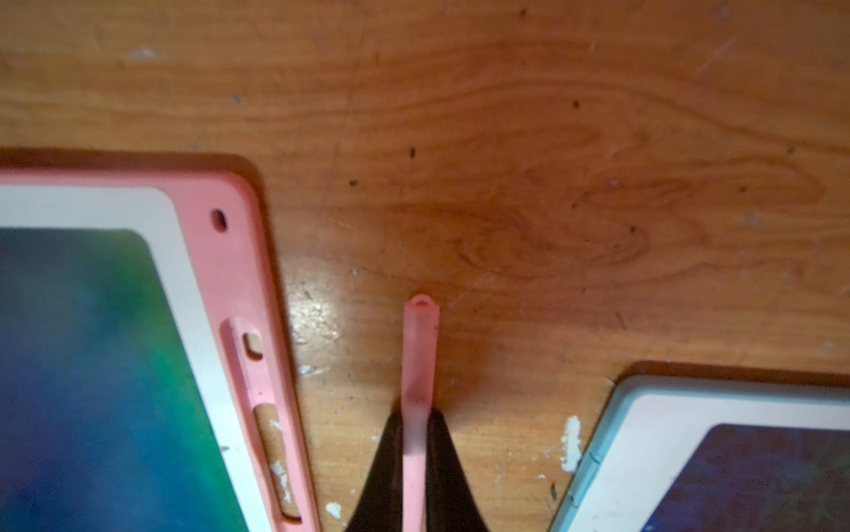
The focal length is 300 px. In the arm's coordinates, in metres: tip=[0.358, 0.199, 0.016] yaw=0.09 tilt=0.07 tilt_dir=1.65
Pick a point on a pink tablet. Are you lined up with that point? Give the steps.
Pink tablet: pixel (143, 355)
Going straight down, the gripper lands at: (420, 431)
Gap right in the image ≈ -0.077 m
Gap up in the image ≈ 0.029 m
Image right, in the arm's axes = (cos(yaw), sin(yaw)) = (cos(0.09), sin(0.09)) = (0.996, 0.090)
Image up, in the arm's axes = (-sin(yaw), cos(yaw)) = (-0.090, 0.996)
Move = gap right · image right + gap up · image up = -0.077 · (0.996, 0.090) + 0.029 · (-0.090, 0.996) = (-0.079, 0.022) m
Goal = tip + move = (0.358, 0.199) + (-0.079, 0.022) = (0.279, 0.221) m
Distance to move = √((-0.079)² + 0.022²) = 0.082 m
Lined up (within 0.02 m)? 0.082 ≥ 0.02, so no
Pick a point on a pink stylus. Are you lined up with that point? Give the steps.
Pink stylus: pixel (420, 309)
Going straight down, the gripper lands at: (420, 431)
Gap right in the image ≈ 0.000 m
Gap up in the image ≈ 0.043 m
Image right, in the arm's axes = (cos(yaw), sin(yaw)) = (cos(0.09), sin(0.09)) = (0.996, 0.090)
Image up, in the arm's axes = (-sin(yaw), cos(yaw)) = (-0.090, 0.996)
Move = gap right · image right + gap up · image up = 0.000 · (0.996, 0.090) + 0.043 · (-0.090, 0.996) = (-0.004, 0.043) m
Goal = tip + move = (0.358, 0.199) + (-0.004, 0.043) = (0.354, 0.242) m
Distance to move = √((-0.004)² + 0.043²) = 0.043 m
Lined up (within 0.02 m)? 0.043 ≥ 0.02, so no
